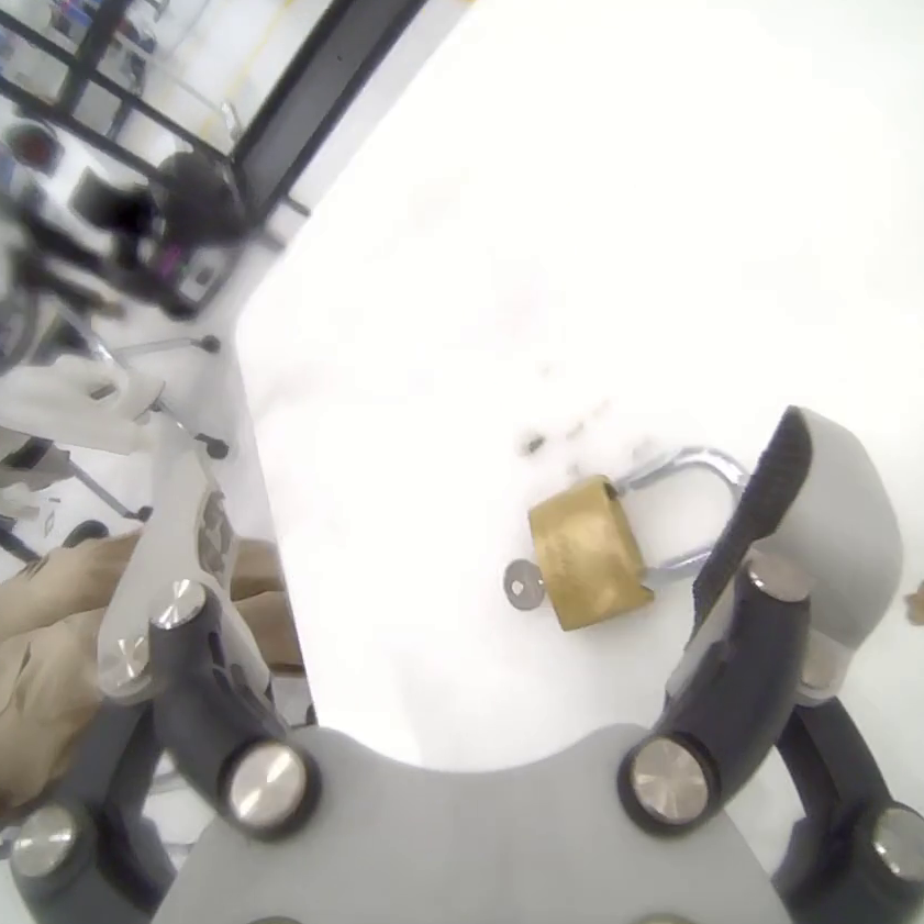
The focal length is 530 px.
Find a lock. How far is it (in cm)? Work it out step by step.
Pixel: (590, 567)
Edge pixels: (604, 476), (650, 601)
Apparent span = √((650 - 604)² + (601 - 476)²) = 133 px
True span ≈ 4.3 cm
Depth = focal length · true span / apparent span = 530 · 4.3 / 133 = 17.1 cm
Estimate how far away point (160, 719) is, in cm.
7.0
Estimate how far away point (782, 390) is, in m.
0.167
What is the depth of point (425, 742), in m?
0.216
